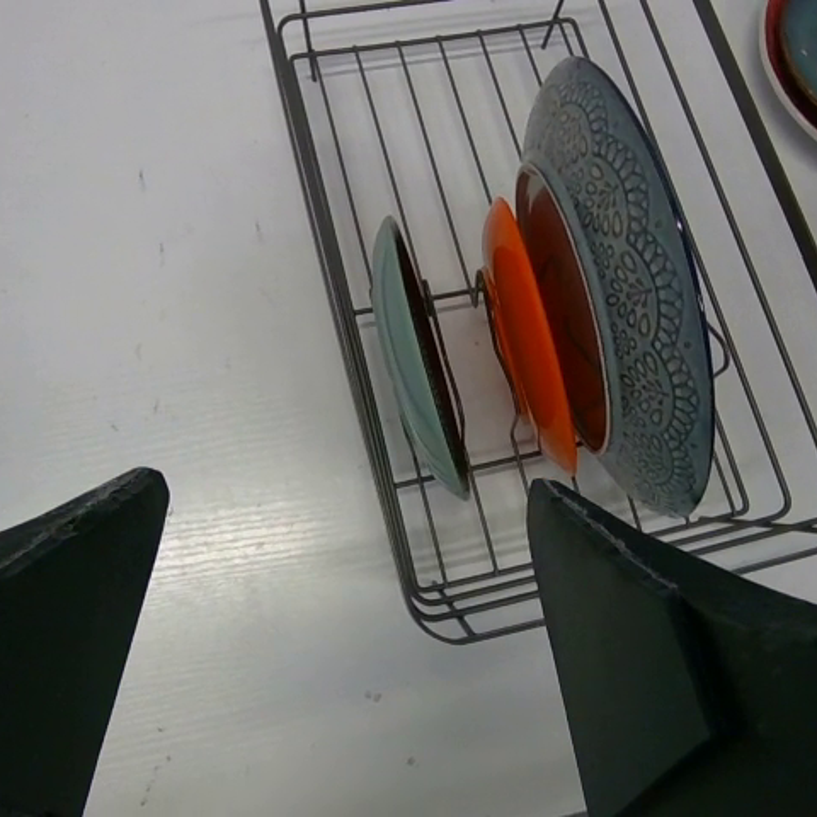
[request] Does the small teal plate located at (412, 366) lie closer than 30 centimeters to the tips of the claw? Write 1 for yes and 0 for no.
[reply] 1
